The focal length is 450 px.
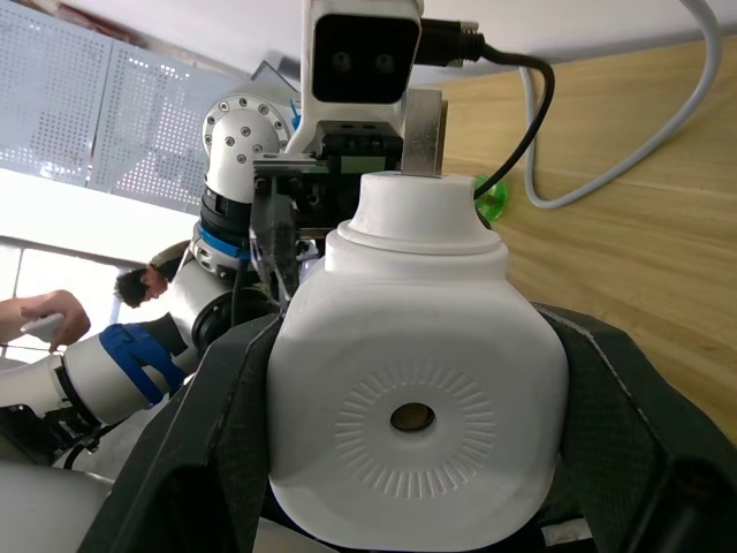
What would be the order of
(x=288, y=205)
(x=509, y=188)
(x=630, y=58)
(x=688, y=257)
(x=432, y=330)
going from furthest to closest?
(x=509, y=188)
(x=630, y=58)
(x=688, y=257)
(x=288, y=205)
(x=432, y=330)

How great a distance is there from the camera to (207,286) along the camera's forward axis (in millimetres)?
325

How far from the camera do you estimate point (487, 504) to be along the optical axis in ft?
0.288

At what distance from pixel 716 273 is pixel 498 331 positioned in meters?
0.263

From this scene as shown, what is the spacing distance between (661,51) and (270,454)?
15.58 inches

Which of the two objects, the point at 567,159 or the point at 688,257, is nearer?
the point at 688,257

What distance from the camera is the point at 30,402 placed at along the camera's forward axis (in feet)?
0.966

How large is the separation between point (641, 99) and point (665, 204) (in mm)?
92

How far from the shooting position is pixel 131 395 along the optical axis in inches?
12.46

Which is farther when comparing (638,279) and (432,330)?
(638,279)

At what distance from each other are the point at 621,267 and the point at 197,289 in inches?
12.12

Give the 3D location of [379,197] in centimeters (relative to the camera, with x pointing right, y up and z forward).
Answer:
(0.2, 1.5, 8.4)

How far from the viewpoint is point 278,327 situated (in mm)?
92

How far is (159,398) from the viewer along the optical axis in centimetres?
32.8

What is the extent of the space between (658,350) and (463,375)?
26.8 cm

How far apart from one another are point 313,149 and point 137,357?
0.220m

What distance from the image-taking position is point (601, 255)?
33.9 centimetres

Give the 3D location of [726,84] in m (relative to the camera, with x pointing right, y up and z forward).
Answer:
(0.228, 0.125, 0.281)

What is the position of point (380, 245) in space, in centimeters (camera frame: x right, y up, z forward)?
(0.2, 0.6, 8.2)

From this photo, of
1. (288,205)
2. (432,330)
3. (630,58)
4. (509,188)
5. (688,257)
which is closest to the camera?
(432,330)

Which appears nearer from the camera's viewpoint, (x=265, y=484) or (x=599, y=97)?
(x=265, y=484)

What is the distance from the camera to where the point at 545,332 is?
8.0cm

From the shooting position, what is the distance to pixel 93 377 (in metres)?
0.307
